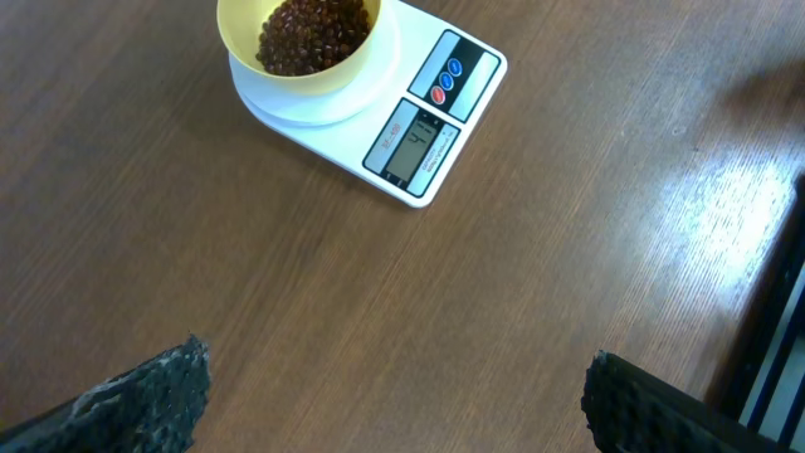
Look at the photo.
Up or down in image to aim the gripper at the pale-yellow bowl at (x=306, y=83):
up
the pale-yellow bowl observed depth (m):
0.28
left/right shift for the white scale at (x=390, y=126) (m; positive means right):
-0.01
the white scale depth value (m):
0.33
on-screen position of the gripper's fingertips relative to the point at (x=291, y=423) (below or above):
above
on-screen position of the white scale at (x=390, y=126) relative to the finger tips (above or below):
above
